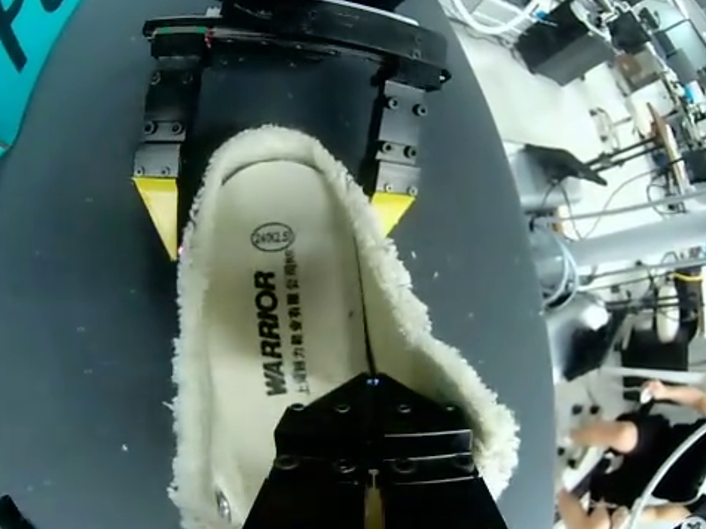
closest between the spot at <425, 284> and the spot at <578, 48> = the spot at <425, 284>
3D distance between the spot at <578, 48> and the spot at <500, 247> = 1995 millimeters
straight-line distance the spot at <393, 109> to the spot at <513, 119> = 1680 millimeters
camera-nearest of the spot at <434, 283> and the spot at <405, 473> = the spot at <405, 473>
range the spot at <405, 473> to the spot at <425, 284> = 131 millimeters
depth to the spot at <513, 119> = 1403 millimeters
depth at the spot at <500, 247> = 211 millimeters
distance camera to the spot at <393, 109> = 132 millimeters
